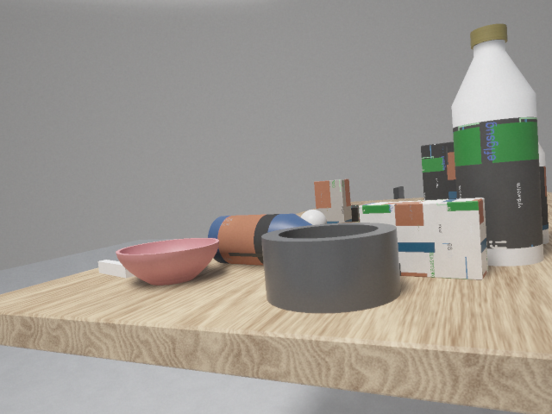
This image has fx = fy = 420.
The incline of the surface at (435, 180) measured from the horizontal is 90 deg.
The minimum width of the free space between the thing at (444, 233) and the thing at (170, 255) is 139 mm.
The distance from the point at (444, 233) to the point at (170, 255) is 232 mm.
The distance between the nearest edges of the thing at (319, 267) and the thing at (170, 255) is 76 mm.
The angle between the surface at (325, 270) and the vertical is 0 deg.
